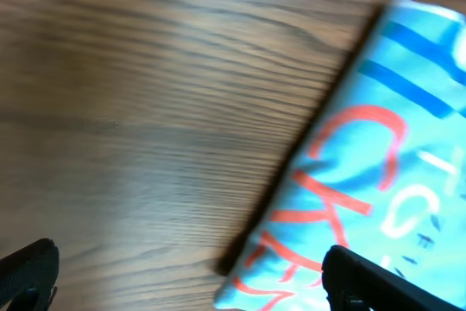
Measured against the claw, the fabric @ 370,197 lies right.
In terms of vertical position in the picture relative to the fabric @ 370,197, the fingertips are further down.
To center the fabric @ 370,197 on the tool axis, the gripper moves 0.13 m to the right and 0.04 m down.
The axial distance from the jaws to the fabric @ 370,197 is 0.09 m.
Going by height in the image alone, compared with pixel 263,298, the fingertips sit higher.
